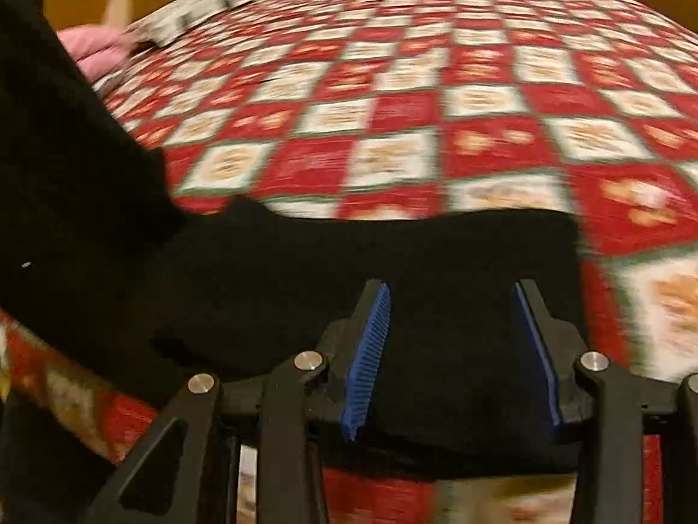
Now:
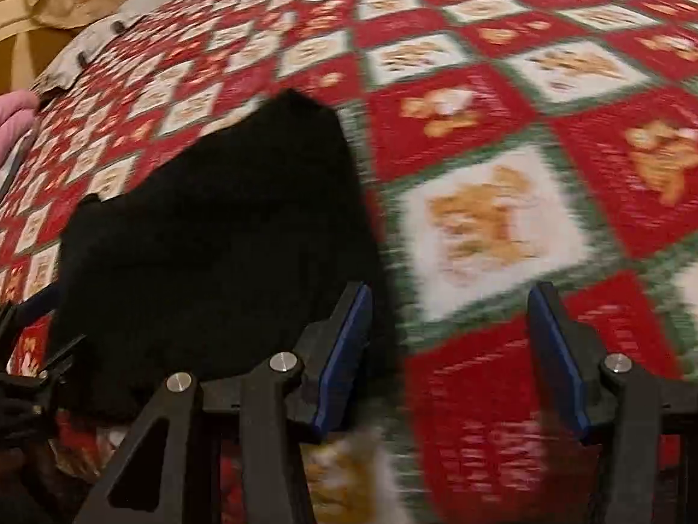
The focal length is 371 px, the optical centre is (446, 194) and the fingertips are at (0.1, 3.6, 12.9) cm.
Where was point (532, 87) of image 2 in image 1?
out of view
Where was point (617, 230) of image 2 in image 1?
out of view
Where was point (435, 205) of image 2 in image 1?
[654, 286]
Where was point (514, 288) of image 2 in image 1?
out of view
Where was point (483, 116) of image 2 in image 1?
[679, 216]
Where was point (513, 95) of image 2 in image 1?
out of view
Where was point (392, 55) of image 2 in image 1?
[573, 130]
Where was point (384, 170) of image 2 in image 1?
[604, 246]
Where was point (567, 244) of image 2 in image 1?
out of view
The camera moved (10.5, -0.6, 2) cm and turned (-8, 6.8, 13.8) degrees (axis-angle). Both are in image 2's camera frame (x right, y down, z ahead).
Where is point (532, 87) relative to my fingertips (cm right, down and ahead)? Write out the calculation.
Match in image 1: out of view, so can't triangulate
Depth ≈ 22.1 cm
Right of the camera ≈ 5.4 cm
Down from the camera ≈ -6.7 cm
Offset = (right, down, depth) − fingertips = (5.4, -6.7, 22.1) − (0.1, 3.6, 12.9) = (5.3, -10.3, 9.2) cm
Between the fingers? no
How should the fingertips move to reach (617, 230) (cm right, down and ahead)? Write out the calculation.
Match in image 1: out of view, so can't triangulate
Depth ≈ 13.6 cm
Right of the camera ≈ 6.8 cm
Down from the camera ≈ 1.4 cm
Offset = (right, down, depth) − fingertips = (6.8, 1.4, 13.6) − (0.1, 3.6, 12.9) = (6.7, -2.2, 0.7) cm
Between the fingers? no
